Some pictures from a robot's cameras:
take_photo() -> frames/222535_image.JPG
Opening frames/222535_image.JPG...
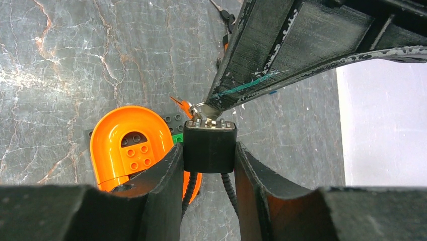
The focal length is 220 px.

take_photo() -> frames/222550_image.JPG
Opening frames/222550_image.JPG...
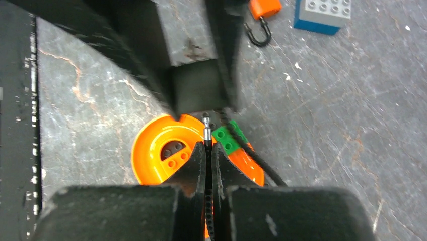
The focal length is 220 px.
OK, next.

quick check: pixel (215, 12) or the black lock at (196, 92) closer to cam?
pixel (215, 12)
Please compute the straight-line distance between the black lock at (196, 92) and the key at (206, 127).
2.3 centimetres
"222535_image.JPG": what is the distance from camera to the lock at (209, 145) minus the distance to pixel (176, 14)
-22.3 centimetres
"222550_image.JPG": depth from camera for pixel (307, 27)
32.1 centimetres
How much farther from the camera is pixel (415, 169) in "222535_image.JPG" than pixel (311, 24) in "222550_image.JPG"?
15.8 centimetres
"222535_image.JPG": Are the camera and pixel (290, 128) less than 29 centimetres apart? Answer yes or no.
no
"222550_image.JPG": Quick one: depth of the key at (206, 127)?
13.9 centimetres
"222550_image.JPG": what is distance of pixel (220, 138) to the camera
24.9 centimetres
